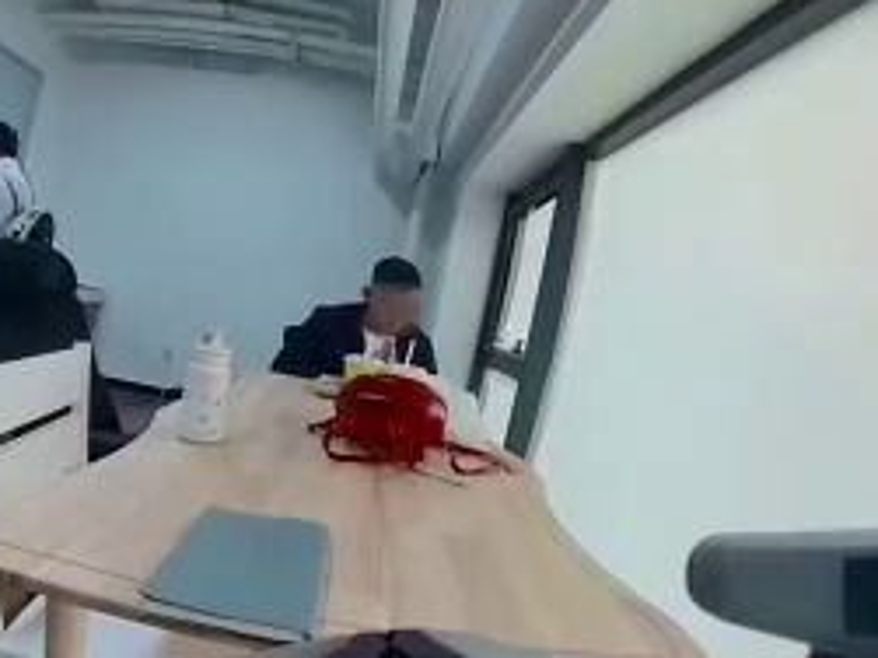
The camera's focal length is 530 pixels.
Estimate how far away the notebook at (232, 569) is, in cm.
49.7
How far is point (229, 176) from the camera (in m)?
3.656
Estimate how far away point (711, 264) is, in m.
1.068
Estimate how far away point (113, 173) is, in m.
3.634
